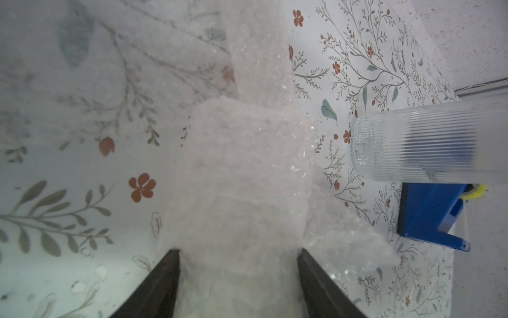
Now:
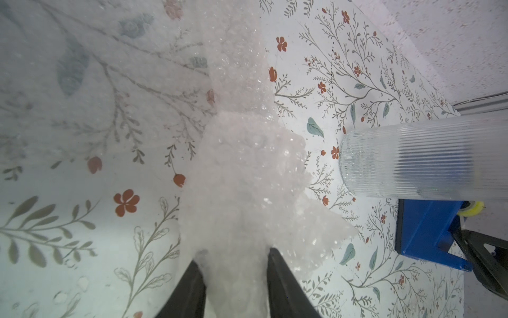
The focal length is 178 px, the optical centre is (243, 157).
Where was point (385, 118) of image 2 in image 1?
[394, 102]
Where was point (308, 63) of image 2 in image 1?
[324, 41]
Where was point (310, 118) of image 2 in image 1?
[325, 100]
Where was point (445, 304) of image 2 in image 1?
[437, 281]
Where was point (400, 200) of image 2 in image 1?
[404, 184]
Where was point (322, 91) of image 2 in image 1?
[337, 71]
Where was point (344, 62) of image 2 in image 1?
[358, 41]
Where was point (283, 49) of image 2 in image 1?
[300, 24]
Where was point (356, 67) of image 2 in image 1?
[369, 48]
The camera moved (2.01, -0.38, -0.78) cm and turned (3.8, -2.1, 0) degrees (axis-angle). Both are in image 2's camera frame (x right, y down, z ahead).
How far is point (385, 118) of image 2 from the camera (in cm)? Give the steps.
Match in image 1: (394, 102)
Lens distortion: small
Without the rotation = (394, 102) rotated by (-3.8, 2.1, 0) degrees = (403, 113)
Disparity in x = 403 - 385 = 18 px
Pixels from centre = 403 - 243 = 160 px
Depth = (focal length · move right - pixels from centre · move ahead) / disparity = (178 · 2.01 - 160 · (-0.78)) / 18 = (357.78 - (-124.8)) / 18 = 482.58 / 18 = 26.8 cm
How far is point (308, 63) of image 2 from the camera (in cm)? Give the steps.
Match in image 1: (324, 41)
Lens distortion: small, but non-square pixels can throw off triangulation
Depth by eye ≈ 20.7 cm
